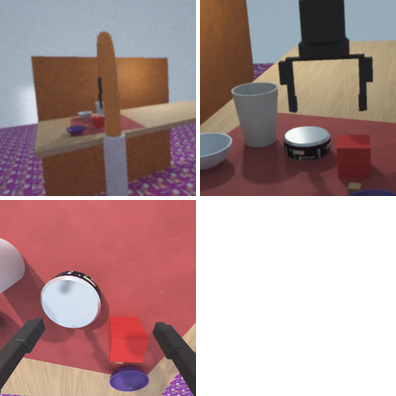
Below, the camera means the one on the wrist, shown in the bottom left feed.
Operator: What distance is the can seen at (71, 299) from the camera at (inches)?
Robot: Roughly 5.6 inches.
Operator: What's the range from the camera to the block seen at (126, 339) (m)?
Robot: Roughly 0.151 meters.
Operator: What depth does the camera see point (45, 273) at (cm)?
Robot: Roughly 16.2 centimeters.
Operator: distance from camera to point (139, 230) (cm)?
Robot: Roughly 13.5 centimeters.
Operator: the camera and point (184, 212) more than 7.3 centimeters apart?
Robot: Yes.
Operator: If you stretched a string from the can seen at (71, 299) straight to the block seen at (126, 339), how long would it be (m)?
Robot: Roughly 0.095 meters.
